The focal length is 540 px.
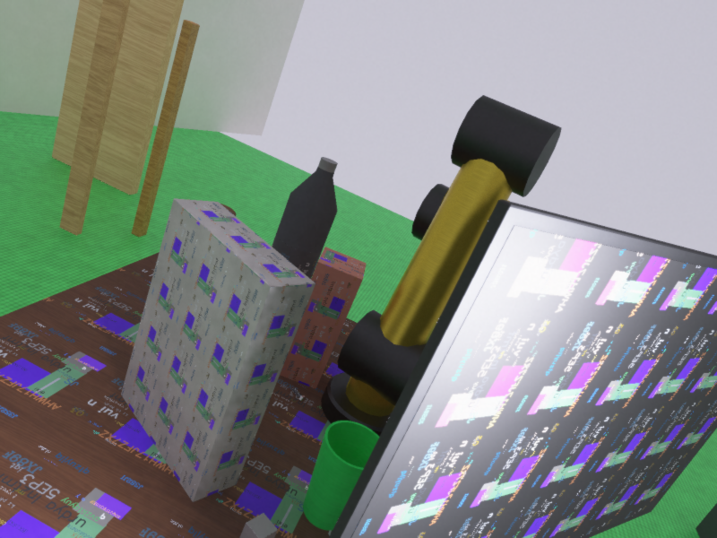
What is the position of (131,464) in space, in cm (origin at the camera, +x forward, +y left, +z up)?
(60.3, 25.4, -21.9)

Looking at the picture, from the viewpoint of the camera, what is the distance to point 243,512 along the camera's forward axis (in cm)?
60.3

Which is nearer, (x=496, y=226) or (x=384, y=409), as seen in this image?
(x=496, y=226)

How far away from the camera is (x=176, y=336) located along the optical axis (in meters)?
0.60

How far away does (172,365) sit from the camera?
607mm

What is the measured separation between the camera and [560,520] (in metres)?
0.54

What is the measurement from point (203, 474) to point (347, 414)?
0.25 meters

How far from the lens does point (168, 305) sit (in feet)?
2.00

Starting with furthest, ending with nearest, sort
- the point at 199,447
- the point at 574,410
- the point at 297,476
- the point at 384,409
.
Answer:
the point at 384,409
the point at 297,476
the point at 199,447
the point at 574,410

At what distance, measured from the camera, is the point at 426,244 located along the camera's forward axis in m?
0.76

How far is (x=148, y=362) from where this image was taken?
25.29 inches

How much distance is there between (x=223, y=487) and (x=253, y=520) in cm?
6.7

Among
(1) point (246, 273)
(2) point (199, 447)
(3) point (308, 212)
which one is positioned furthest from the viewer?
(3) point (308, 212)

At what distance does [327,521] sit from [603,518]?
31.7cm

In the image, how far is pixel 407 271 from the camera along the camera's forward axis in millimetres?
779

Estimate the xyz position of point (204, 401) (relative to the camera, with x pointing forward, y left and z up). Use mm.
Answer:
(567, 162, -139)

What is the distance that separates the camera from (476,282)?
268 mm

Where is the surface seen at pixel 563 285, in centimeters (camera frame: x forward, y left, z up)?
(31.0, -11.8, -1.0)

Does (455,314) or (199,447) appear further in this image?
(199,447)

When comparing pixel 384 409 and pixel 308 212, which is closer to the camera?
pixel 384 409

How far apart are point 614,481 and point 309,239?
0.58m

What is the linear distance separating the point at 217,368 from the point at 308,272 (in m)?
0.43

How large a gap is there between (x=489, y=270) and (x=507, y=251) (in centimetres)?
1.3
